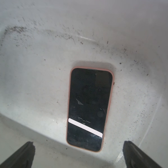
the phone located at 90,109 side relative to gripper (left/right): right
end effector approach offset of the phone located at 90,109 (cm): 7.9
